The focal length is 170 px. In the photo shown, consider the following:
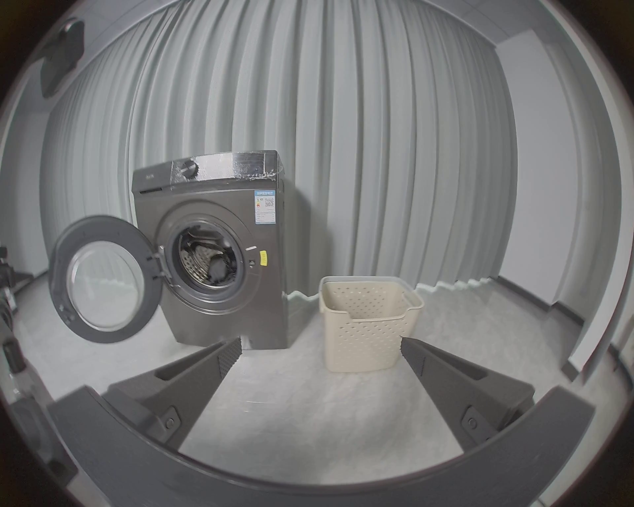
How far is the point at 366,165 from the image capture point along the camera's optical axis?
98.5 cm

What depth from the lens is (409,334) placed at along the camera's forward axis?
57.7 centimetres

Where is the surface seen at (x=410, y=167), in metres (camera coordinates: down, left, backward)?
(-0.572, -0.619, -0.977)

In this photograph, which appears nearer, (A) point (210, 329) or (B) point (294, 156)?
(A) point (210, 329)

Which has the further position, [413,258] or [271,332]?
[413,258]

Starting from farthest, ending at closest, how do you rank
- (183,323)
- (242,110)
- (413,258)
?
(413,258) → (242,110) → (183,323)

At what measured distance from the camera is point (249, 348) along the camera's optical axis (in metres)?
0.724

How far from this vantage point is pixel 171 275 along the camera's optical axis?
1.879ft

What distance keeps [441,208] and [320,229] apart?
0.913m

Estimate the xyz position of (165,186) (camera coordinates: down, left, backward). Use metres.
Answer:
(-0.236, 0.532, -0.457)

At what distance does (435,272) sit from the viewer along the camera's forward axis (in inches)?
49.10

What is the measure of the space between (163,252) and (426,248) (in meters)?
1.593

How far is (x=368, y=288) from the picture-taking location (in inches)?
30.74

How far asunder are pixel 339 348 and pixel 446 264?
4.112 feet

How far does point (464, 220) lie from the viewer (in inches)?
43.63

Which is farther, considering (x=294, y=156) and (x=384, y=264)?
(x=384, y=264)

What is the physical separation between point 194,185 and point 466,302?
6.130 ft

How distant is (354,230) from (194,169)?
938 millimetres

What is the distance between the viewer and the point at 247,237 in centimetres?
56.8

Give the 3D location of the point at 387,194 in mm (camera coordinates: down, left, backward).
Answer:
(-393, -467, -1062)

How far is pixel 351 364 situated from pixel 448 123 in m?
1.639

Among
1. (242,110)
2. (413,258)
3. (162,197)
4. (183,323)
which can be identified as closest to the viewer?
(162,197)

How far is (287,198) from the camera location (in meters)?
1.027
